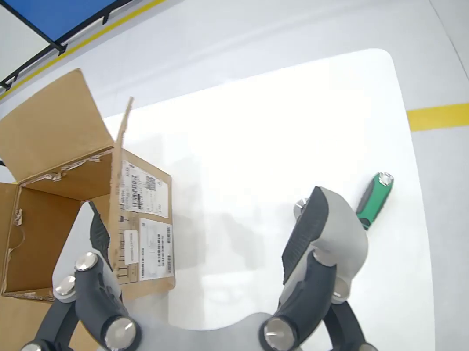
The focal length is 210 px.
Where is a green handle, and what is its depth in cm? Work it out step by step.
Location: (375, 195)
Edges: (363, 195), (383, 205)
Size in pixels = √((383 − 363)² + (205 − 195)²) = 22 px
Real size ≈ 2.8 cm
Distance from the camera = focal length × real size ÷ size in pixels = 210 × 2.8 ÷ 22 = 26.7 cm
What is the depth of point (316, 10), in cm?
112.8
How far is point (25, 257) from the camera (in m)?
0.45
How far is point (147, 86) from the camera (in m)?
1.58
